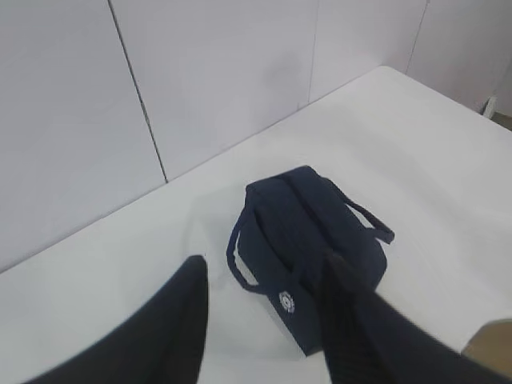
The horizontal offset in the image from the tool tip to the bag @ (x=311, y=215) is 2.7 inches to the right.
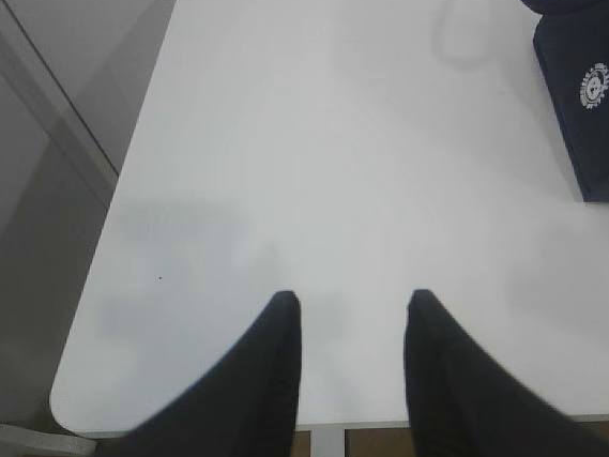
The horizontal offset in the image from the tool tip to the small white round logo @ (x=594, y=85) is 6.4 inches to the right.
